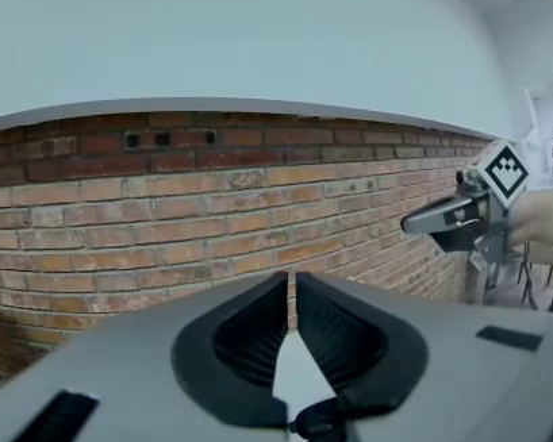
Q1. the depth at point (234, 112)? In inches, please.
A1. approx. 19.5 inches

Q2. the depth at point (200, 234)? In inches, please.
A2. approx. 20.7 inches

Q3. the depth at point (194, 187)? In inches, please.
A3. approx. 19.7 inches

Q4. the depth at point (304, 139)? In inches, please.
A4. approx. 22.9 inches

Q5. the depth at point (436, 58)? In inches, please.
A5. approx. 22.9 inches

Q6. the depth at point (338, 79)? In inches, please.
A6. approx. 16.9 inches

